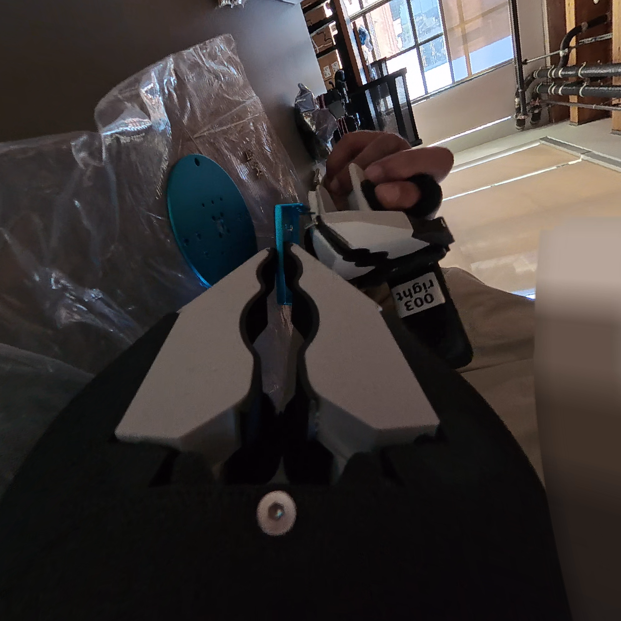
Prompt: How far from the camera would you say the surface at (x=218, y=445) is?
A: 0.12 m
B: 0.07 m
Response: B

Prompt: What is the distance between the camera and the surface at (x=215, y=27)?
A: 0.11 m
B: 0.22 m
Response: B

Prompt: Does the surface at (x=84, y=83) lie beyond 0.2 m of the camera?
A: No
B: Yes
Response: A

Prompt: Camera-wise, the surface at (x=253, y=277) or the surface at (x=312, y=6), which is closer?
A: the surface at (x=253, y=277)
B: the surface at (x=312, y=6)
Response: A

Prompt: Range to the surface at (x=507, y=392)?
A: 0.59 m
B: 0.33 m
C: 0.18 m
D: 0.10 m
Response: B

